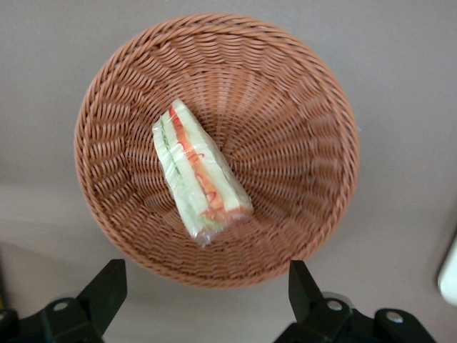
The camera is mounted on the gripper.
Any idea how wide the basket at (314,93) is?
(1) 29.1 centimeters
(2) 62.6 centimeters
1
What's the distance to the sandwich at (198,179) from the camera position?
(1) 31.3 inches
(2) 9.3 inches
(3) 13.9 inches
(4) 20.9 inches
2
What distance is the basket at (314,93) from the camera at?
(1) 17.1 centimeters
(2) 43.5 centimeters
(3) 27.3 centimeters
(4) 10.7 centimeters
3
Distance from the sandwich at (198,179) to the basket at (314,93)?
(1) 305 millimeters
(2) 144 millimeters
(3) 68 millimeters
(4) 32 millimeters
2
